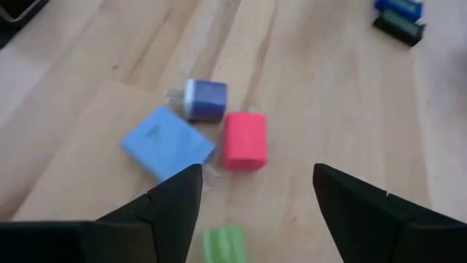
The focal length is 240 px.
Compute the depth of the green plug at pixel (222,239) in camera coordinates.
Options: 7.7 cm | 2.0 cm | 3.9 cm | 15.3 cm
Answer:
15.3 cm
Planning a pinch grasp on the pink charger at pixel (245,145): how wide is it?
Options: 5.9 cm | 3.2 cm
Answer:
3.2 cm
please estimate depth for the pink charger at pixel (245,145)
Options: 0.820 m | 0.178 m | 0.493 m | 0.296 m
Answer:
0.178 m
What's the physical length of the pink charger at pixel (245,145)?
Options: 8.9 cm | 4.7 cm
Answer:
4.7 cm
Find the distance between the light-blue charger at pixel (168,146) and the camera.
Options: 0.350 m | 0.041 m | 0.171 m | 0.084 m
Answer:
0.171 m
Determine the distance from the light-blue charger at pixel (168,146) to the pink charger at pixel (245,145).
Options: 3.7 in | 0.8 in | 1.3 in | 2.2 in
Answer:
2.2 in
